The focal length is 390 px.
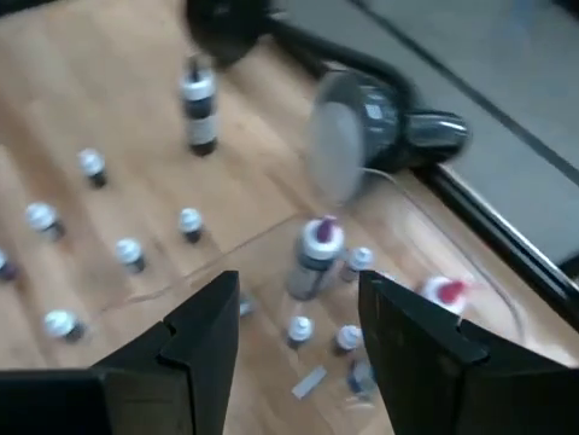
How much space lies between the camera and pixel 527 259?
402 mm

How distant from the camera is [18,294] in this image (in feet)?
1.102

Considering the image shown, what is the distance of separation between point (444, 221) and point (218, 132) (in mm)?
271

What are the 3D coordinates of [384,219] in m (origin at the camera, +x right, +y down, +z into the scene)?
(0.100, 0.002, 0.424)

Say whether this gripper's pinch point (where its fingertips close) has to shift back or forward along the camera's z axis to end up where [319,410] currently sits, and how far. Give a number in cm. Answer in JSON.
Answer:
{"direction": "forward", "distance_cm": 21.5}

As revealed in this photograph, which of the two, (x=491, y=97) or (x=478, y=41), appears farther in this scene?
(x=478, y=41)

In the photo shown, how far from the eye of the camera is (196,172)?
0.425 metres

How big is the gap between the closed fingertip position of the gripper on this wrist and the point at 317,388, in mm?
257

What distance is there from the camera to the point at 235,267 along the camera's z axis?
0.377 m

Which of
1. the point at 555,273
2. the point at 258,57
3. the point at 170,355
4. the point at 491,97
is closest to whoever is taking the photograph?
the point at 170,355

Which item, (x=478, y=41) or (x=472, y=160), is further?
(x=478, y=41)

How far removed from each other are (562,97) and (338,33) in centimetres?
107.7

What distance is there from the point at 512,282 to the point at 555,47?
2194mm

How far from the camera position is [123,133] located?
0.437 metres

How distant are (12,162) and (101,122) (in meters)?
0.102

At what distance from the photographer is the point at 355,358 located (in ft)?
1.146

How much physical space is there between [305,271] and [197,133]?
191mm

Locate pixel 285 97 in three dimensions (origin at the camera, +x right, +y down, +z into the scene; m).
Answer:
(-0.006, -0.151, 0.496)

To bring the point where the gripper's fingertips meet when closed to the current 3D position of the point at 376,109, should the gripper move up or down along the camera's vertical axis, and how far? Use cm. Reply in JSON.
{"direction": "up", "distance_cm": 11.2}

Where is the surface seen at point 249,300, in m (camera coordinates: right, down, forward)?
(-0.038, 0.077, 0.363)

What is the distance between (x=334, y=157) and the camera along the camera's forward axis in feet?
1.238

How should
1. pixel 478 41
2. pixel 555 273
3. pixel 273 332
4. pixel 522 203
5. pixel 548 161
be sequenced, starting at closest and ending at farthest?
pixel 273 332 → pixel 555 273 → pixel 522 203 → pixel 548 161 → pixel 478 41

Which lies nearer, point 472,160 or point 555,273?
point 555,273

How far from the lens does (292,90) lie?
504 millimetres

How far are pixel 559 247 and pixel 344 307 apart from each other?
1405mm

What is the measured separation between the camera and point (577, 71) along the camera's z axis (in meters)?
1.973

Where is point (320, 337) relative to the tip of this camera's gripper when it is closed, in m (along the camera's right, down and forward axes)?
(0.023, 0.089, 0.245)
